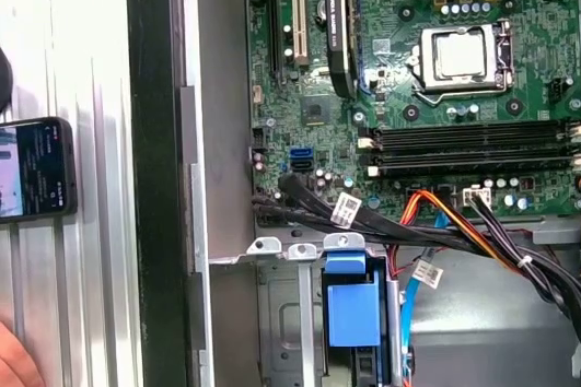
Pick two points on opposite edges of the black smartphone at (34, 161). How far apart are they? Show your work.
Actual size ≈ 7.9 cm
Edge pixels: (31, 119), (38, 217)
Apparent size = √((38 − 31)² + (217 − 119)²) = 98 px
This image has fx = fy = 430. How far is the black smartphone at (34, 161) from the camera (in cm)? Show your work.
Depth = focal length × actual size ÷ apparent size = 430 × 7.9 ÷ 98 = 34.7 cm
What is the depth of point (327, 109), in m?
0.322
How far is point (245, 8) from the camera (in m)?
0.328
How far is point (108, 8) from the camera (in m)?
0.351
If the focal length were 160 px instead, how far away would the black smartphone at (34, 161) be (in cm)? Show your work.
Depth = focal length × actual size ÷ apparent size = 160 × 7.9 ÷ 98 = 12.9 cm
